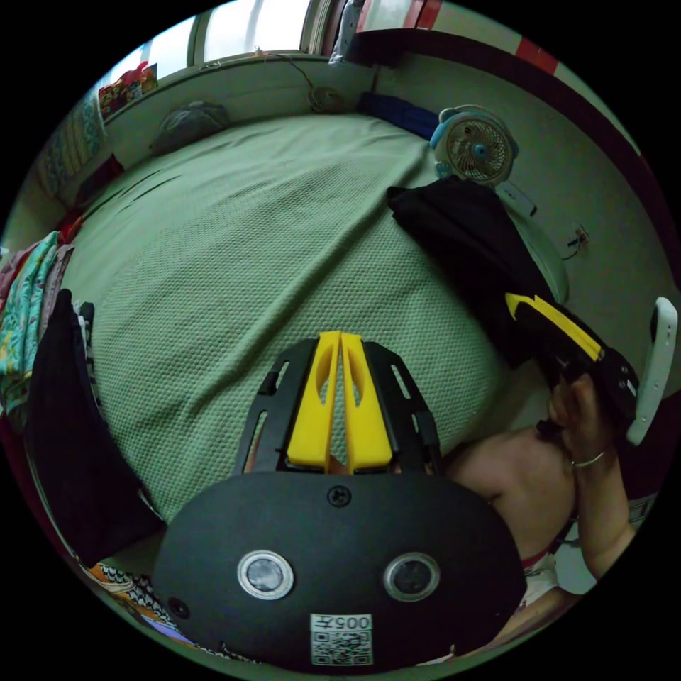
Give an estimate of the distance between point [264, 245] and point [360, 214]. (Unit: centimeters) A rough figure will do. 21 centimeters
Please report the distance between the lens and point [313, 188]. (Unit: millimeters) 412 millimeters
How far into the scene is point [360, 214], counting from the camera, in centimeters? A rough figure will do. 37 centimeters
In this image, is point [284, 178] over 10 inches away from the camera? yes
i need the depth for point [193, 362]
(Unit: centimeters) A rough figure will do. 26 centimeters
